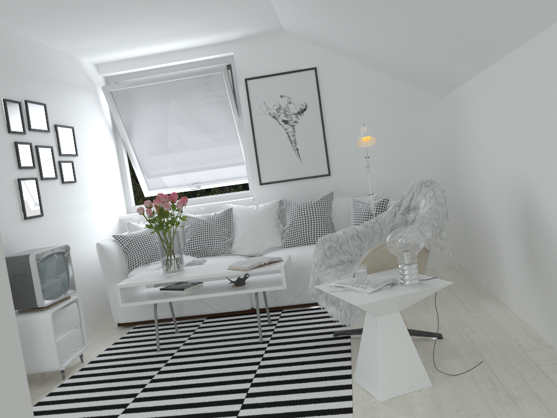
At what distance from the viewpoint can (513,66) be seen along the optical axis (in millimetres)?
2881

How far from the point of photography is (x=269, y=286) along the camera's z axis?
3.58 meters

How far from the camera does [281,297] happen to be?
4259mm

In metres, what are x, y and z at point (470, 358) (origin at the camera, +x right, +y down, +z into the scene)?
(1.04, 0.81, 2.81)

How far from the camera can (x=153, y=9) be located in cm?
395

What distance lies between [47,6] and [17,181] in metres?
1.26

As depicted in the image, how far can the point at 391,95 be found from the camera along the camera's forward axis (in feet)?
16.6

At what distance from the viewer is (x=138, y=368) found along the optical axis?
341 centimetres

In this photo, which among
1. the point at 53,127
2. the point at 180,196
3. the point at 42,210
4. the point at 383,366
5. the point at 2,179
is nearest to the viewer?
the point at 383,366

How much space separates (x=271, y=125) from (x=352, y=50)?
3.58 ft

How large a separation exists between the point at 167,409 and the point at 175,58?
3.66 m

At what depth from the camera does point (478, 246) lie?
4.25m

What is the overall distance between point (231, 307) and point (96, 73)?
2.84 metres

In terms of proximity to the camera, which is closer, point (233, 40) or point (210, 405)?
point (210, 405)

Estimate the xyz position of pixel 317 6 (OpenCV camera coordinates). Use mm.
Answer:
(277, -1433, 3699)

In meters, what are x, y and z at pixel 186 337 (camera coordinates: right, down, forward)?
(-0.70, 0.97, 3.95)

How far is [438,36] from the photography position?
317 cm

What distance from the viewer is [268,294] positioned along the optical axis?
4270mm

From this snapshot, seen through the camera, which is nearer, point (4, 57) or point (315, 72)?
point (4, 57)

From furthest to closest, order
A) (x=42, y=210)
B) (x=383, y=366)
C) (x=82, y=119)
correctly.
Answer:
(x=82, y=119) → (x=42, y=210) → (x=383, y=366)

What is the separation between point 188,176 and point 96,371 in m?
2.79

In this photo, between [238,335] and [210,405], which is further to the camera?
[238,335]

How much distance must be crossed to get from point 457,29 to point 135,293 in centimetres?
284
